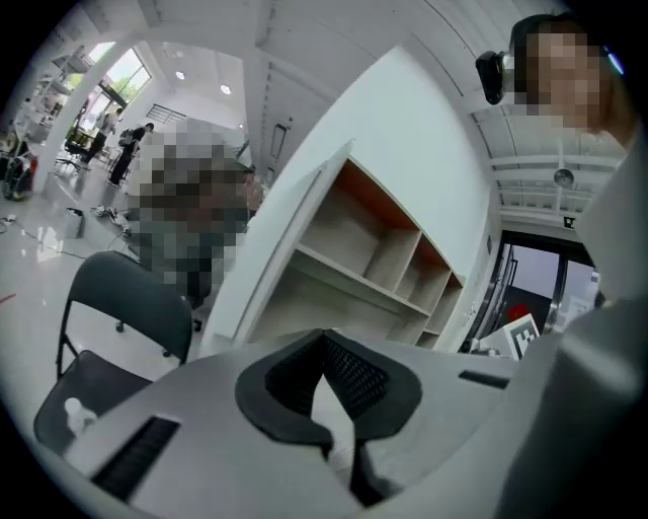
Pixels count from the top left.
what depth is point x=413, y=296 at Point x=413, y=296 sits about 62.9 centimetres away.
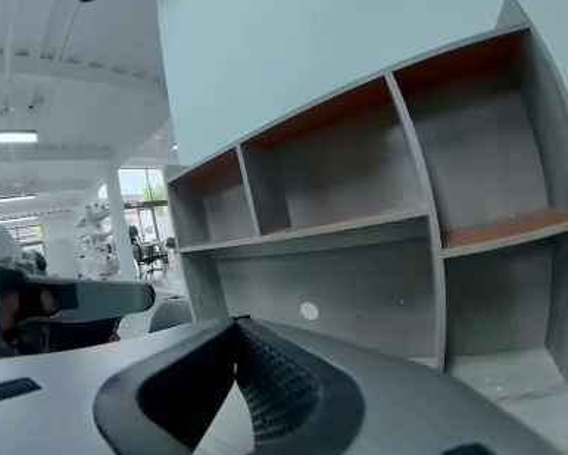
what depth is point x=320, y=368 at Point x=320, y=368 sits about 7.0 centimetres away.
